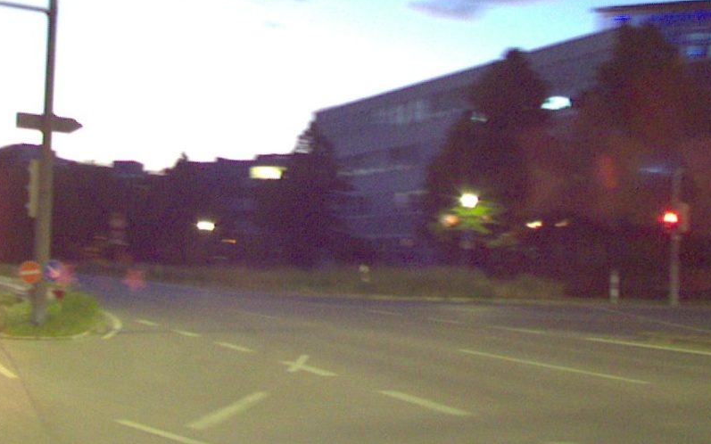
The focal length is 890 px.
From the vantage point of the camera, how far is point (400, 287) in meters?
31.9

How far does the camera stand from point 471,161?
140ft

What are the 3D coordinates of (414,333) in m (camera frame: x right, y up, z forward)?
(1.23, -2.35, 19.76)

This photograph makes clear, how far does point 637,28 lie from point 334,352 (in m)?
33.6

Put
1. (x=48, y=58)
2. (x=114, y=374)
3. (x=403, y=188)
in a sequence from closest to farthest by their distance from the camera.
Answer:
(x=114, y=374), (x=48, y=58), (x=403, y=188)

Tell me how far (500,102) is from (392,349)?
97.8 feet

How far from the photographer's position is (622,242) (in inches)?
1822

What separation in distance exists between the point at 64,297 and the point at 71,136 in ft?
14.7

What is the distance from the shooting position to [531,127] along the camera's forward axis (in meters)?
42.9

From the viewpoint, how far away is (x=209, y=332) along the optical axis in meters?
18.9

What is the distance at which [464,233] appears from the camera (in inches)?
1589

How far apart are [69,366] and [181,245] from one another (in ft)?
209

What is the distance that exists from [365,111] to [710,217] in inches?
1539

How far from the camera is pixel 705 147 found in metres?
40.6

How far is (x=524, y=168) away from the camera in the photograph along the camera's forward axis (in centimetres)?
4211

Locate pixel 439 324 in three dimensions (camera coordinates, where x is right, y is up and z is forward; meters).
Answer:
(1.99, -2.45, 22.47)

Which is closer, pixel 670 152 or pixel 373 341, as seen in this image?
pixel 373 341

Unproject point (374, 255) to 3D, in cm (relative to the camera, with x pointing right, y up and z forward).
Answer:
(120, -236, 6491)

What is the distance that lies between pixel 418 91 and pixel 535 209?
34496mm

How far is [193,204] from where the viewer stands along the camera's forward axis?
249 feet

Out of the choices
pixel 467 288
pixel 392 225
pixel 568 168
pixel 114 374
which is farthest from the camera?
pixel 392 225

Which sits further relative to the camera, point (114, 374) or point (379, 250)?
point (379, 250)

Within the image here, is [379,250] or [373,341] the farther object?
[379,250]
